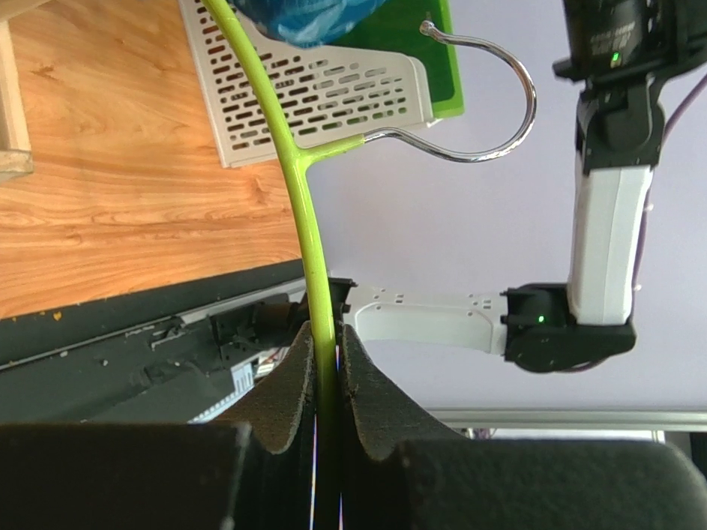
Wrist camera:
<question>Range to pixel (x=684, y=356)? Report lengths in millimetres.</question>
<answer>790 millimetres</answer>
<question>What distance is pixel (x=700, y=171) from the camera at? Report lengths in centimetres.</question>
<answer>75.8 centimetres</answer>
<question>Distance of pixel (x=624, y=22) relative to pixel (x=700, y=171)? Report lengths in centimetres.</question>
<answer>50.8 centimetres</answer>
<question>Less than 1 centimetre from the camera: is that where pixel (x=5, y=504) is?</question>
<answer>No</answer>
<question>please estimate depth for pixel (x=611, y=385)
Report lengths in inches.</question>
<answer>32.6 inches</answer>
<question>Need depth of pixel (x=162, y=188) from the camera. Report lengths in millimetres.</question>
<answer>537 millimetres</answer>
